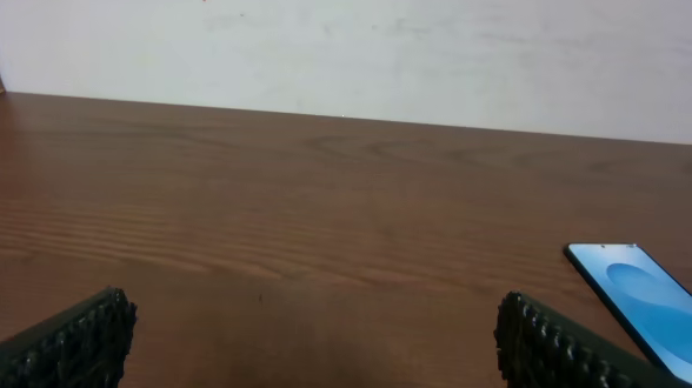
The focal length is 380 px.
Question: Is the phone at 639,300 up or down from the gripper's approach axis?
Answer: down

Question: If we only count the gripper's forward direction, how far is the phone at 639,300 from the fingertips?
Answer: 16.4 cm

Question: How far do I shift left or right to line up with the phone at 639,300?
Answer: 26.3 cm to the right

